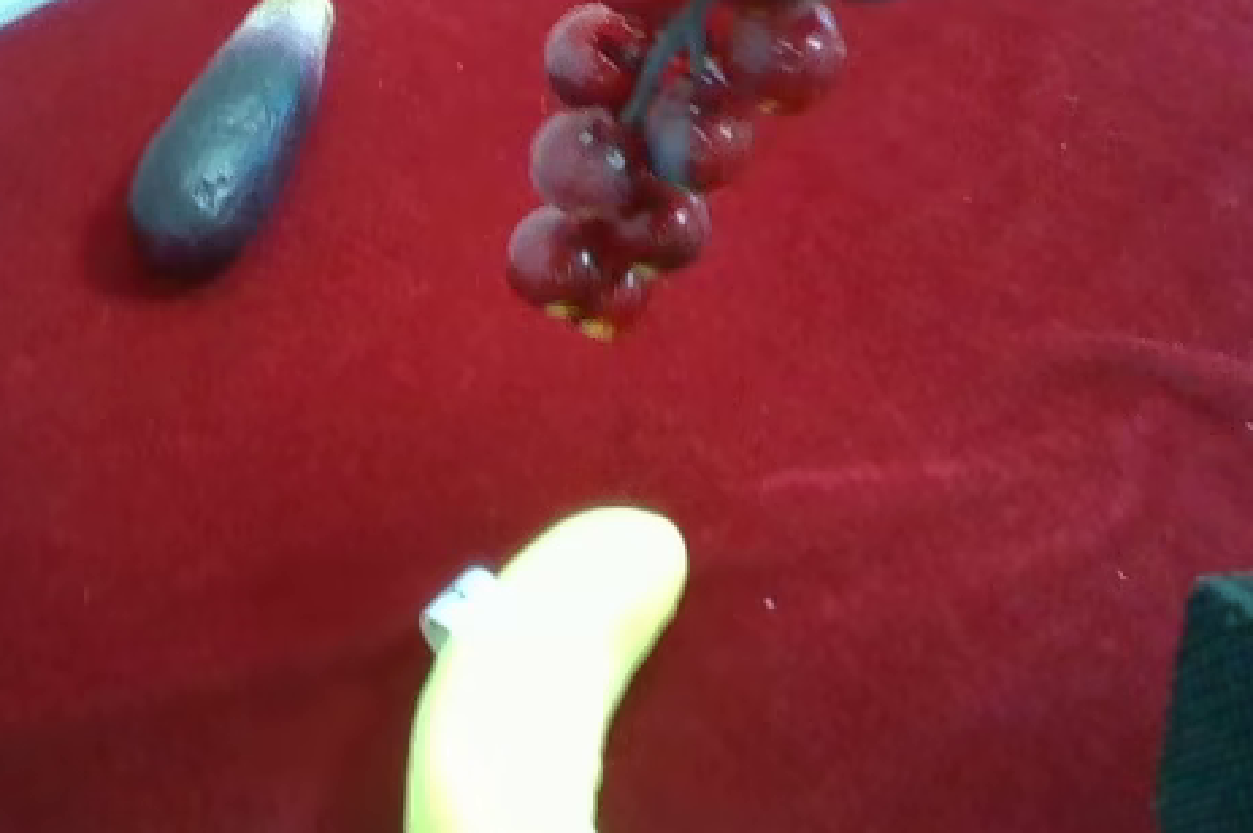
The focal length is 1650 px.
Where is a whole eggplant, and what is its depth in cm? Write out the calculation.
Location: (225, 141)
Edges: (189, 90), (290, 163)
Apparent size = sqrt((290 - 189)^2 + (163 - 90)^2) = 125 px
True size ≈ 4.1 cm
Depth = focal length * true size / apparent size = 1650 * 4.1 / 125 = 54.1 cm
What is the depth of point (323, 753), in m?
0.423
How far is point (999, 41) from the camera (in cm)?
64.4
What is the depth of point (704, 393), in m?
0.515
